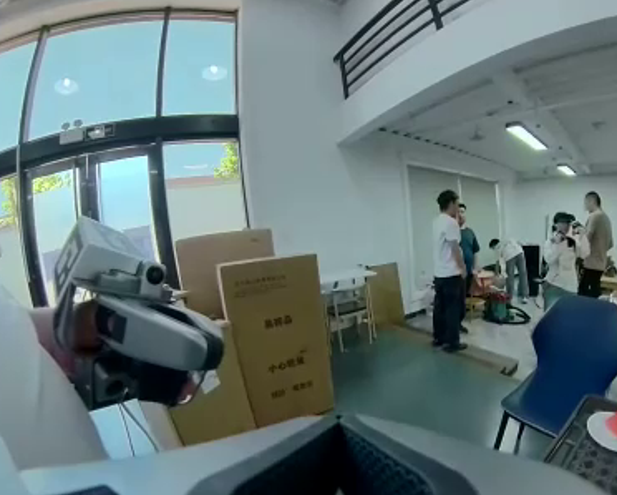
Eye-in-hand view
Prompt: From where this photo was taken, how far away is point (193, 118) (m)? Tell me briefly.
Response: It's 2.95 metres away.

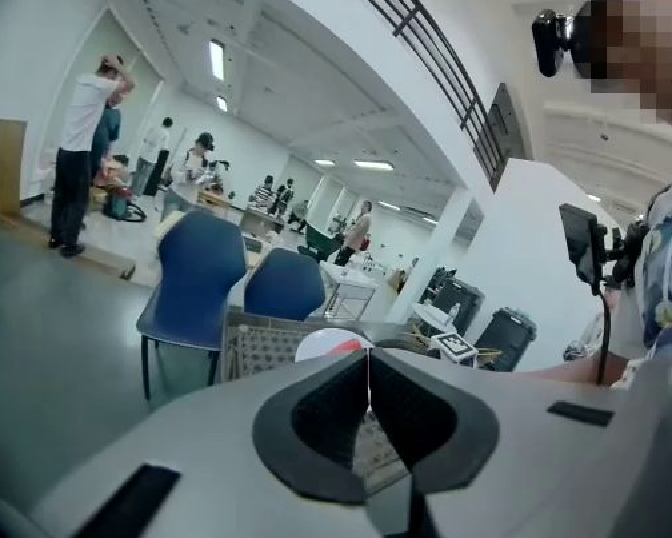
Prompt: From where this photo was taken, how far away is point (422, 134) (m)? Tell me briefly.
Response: It's 1.89 metres away.

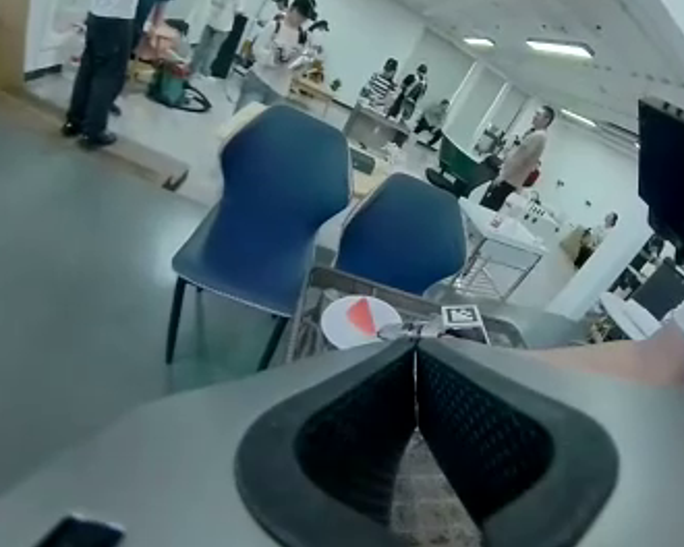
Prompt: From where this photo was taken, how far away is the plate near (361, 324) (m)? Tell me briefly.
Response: It's 0.63 metres away.

